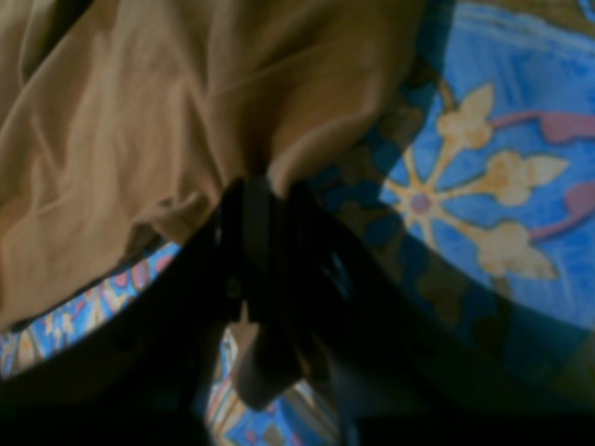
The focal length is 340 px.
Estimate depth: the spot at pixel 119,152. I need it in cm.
15.1 cm
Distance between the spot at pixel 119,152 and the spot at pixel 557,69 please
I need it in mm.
159 mm
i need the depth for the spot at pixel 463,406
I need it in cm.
5.0 cm
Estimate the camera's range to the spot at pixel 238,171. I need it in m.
0.107 m
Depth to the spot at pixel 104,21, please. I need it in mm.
180 mm
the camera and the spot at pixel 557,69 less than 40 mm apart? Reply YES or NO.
NO
